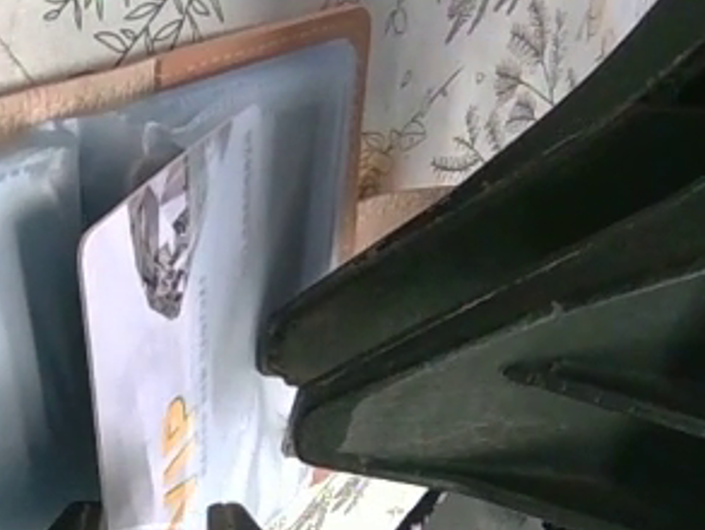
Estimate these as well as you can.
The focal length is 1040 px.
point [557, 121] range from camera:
18.6 centimetres.
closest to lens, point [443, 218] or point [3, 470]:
Point [3, 470].
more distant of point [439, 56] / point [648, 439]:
Point [439, 56].
